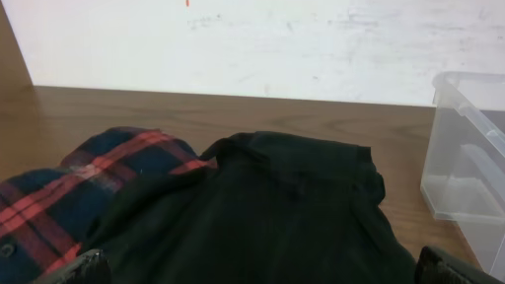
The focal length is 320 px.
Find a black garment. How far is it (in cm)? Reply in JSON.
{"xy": [247, 244], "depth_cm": 26.0}
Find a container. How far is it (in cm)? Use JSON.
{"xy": [496, 170], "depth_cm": 23.7}
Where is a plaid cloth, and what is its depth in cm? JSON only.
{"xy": [12, 230], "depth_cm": 25.4}
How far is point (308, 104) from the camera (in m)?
0.589
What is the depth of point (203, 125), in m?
0.515
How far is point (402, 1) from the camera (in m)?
0.497
